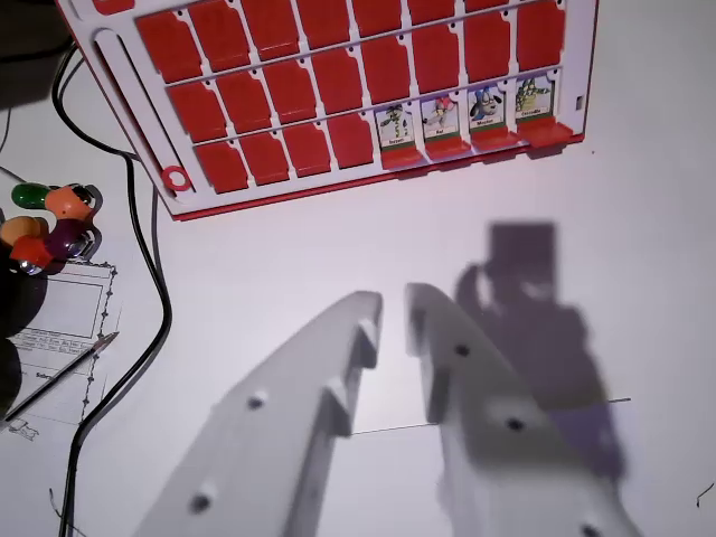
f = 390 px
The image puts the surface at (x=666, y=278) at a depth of 25.9cm.
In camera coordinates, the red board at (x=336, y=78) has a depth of 24.7cm.
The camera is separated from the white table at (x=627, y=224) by 26.9cm.
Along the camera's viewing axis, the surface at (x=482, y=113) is 26.6cm out.
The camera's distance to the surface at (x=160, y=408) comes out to 28.3cm.
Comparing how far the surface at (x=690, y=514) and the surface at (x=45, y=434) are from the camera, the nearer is the surface at (x=690, y=514).
